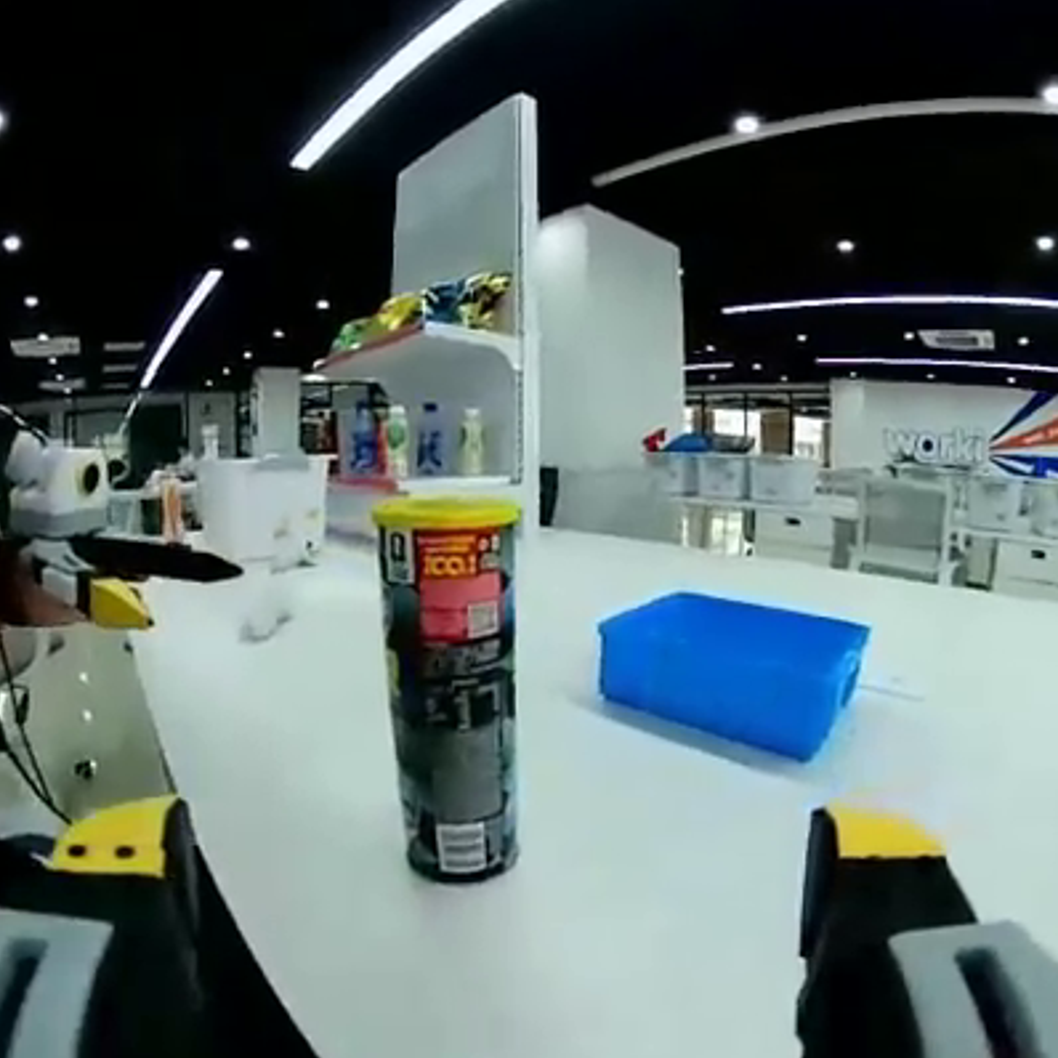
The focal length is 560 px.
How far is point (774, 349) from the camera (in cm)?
579.1
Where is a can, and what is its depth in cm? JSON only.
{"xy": [445, 548], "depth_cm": 24.1}
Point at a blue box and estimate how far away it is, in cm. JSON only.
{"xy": [748, 673], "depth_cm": 40.6}
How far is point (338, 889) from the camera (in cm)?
26.3
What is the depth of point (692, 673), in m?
0.44
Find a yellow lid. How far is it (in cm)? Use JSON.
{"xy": [400, 514], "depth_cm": 24.1}
